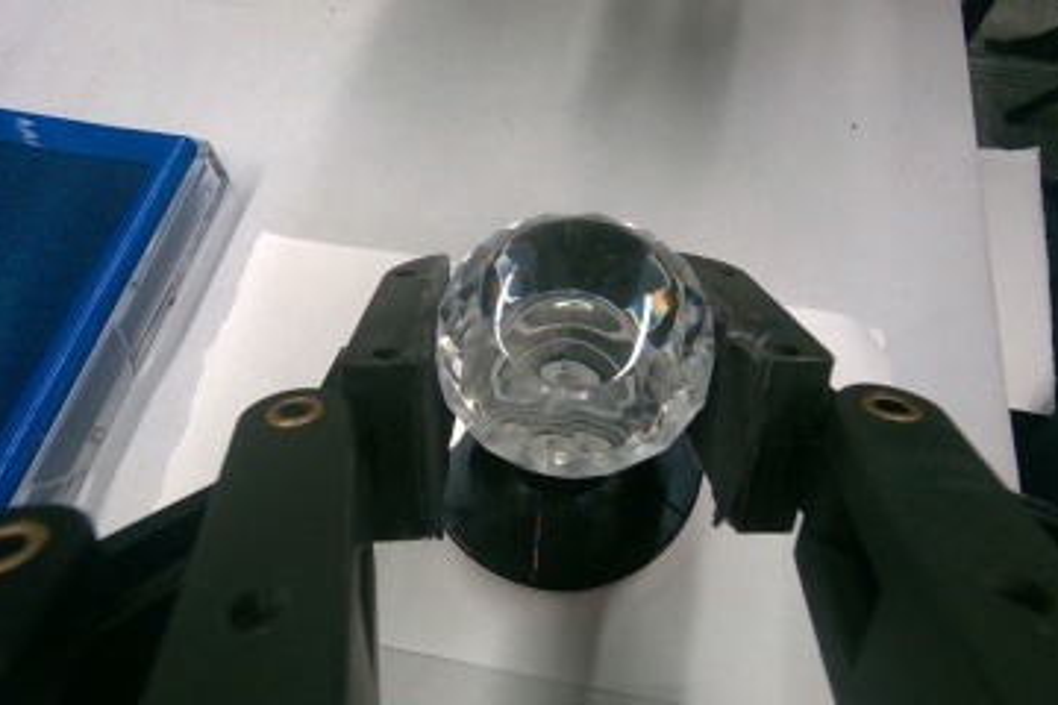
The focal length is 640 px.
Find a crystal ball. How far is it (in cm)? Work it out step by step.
Pixel: (533, 386)
Opposite edges: (439, 346), (712, 346)
Apparent size = 712 - 439 = 273 px
Actual size ≈ 3.7 cm
Depth = focal length * actual size / apparent size = 640 * 3.7 / 273 = 8.7 cm
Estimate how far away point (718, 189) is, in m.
0.163
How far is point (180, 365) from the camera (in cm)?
14.3
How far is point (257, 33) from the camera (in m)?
0.188
